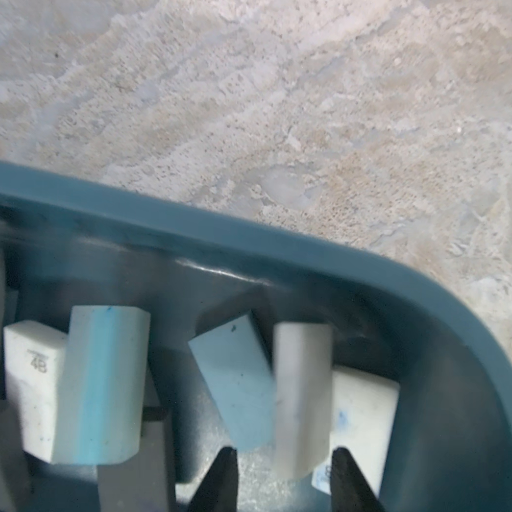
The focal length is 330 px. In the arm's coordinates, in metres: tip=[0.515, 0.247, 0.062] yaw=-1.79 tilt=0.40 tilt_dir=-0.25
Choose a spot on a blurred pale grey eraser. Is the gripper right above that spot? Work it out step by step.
Blurred pale grey eraser: pixel (301, 392)
Where the gripper would land: (288, 450)
Gap right in the picture ≈ 0.004 m
Gap up in the picture ≈ 0.015 m
Picture right, in the arm's axes = (cos(yaw), sin(yaw)) = (cos(-1.79), sin(-1.79)) = (-0.217, -0.976)
Picture up, in the arm's axes = (-sin(yaw), cos(yaw)) = (0.976, -0.217)
Move = gap right · picture right + gap up · picture up = 0.004 · (-0.217, -0.976) + 0.015 · (0.976, -0.217) = (0.014, -0.007) m
New position = tip + move = (0.515, 0.247) + (0.014, -0.007) = (0.529, 0.240) m
Length of the move = √(0.014² + (-0.007)²) = 0.016 m
Lined up (within 0.02 m)? 0.016 < 0.02, so yes
